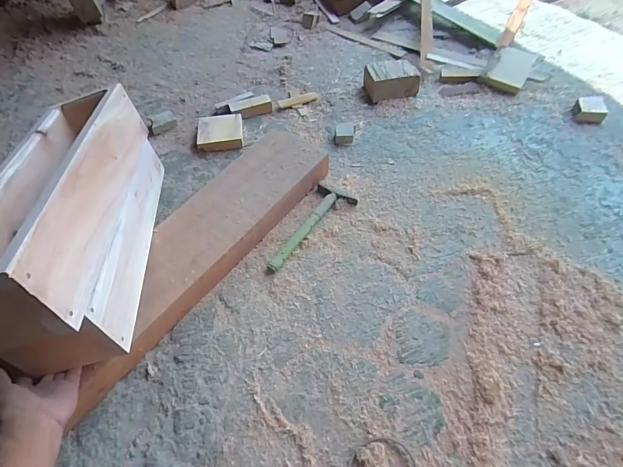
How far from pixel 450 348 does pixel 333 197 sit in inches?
13.97

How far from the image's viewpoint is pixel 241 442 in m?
0.541

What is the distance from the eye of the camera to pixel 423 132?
3.051 feet

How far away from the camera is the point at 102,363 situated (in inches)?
21.63

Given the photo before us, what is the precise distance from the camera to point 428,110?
97.2 cm

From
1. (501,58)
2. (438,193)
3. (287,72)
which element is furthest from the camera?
(287,72)

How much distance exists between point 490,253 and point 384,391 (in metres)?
0.321

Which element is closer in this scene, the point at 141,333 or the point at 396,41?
the point at 141,333

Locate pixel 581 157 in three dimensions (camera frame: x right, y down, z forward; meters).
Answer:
(0.556, -0.158, 0.850)

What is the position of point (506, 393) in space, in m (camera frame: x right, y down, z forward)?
(0.277, 0.230, 0.576)

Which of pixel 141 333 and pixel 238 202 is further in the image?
pixel 238 202

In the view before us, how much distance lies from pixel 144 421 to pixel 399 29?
1.267 meters

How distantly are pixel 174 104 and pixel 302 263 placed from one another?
65.5 cm

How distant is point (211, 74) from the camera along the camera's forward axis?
3.695 feet

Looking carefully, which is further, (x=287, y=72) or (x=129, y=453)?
(x=287, y=72)

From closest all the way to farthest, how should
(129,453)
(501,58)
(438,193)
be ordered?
(129,453) → (438,193) → (501,58)

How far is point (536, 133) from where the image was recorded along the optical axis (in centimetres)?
89.9

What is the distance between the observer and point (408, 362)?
0.606 m

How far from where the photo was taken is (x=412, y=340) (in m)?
0.626

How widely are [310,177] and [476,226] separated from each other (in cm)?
33.5

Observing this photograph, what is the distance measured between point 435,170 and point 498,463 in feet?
1.788

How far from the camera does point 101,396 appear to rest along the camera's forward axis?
1.868 feet

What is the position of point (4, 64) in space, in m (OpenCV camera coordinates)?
(-1.052, -0.581, 1.189)
